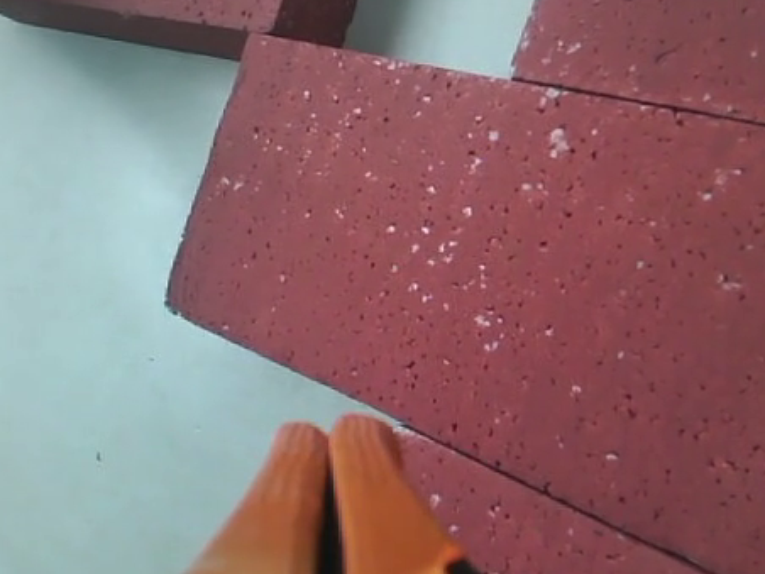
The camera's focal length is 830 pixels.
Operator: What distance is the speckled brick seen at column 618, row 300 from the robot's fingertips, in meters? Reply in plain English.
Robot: Approximately 0.15 m.
